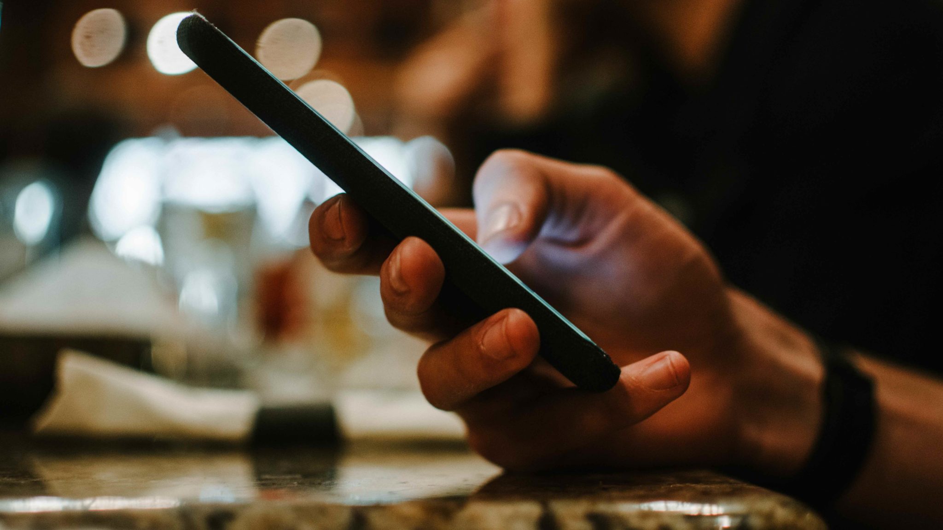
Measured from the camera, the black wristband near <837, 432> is 0.35 meters away.
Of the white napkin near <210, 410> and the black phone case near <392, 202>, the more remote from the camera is the white napkin.
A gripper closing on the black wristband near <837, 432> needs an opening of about 0.02 meters.
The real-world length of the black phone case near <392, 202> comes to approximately 0.15 meters.
